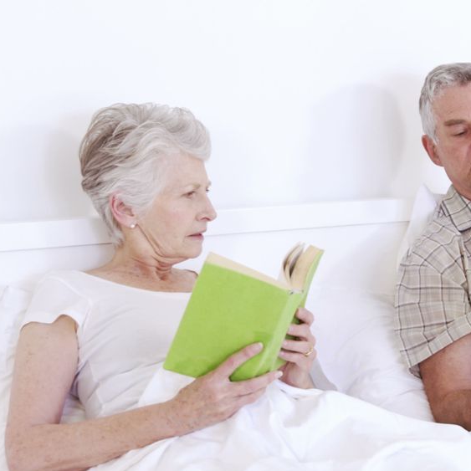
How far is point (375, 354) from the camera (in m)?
1.67
